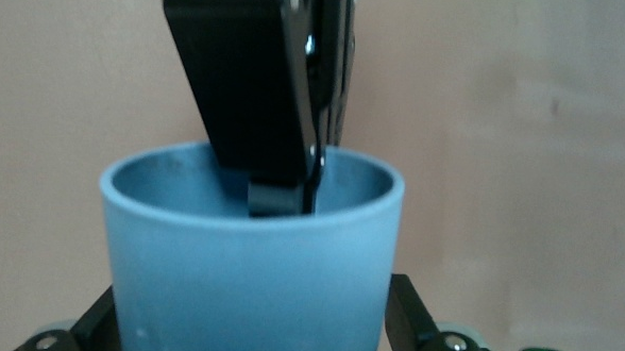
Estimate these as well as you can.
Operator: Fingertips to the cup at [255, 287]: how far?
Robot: The gap from the gripper tips to the cup at [255, 287] is around 8.7 centimeters.
